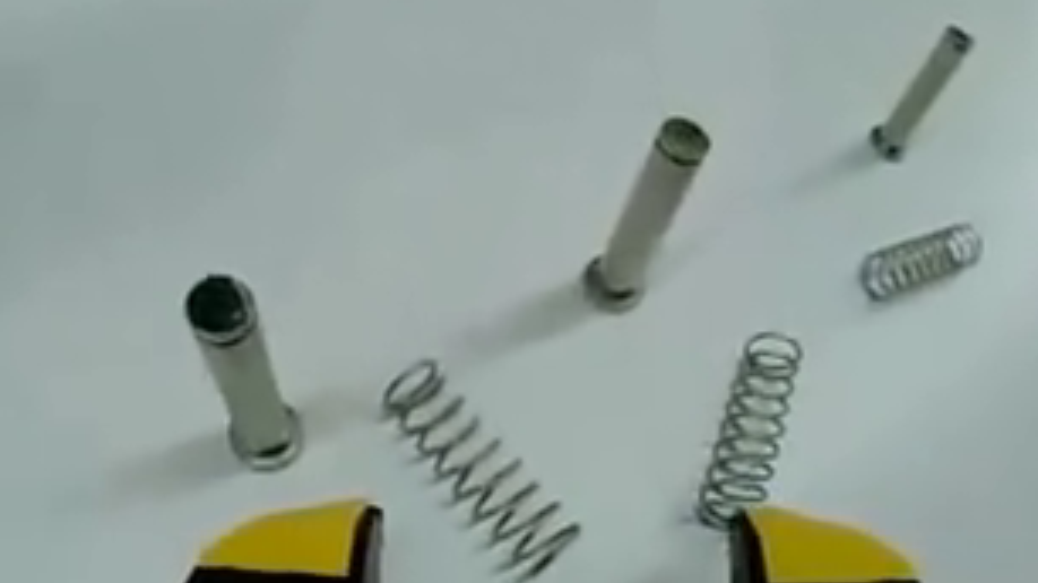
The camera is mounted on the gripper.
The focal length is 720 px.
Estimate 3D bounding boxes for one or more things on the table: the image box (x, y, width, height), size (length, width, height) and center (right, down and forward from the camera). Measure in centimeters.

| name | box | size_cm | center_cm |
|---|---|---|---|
| metal cylindrical pin | [183, 275, 119, 196] | [1.3, 1.1, 5.9] | [-5.1, 2.0, 12.9] |
| metal cylindrical pin | [583, 119, 129, 193] | [1.3, 0.9, 5.8] | [2.9, -1.5, 16.8] |

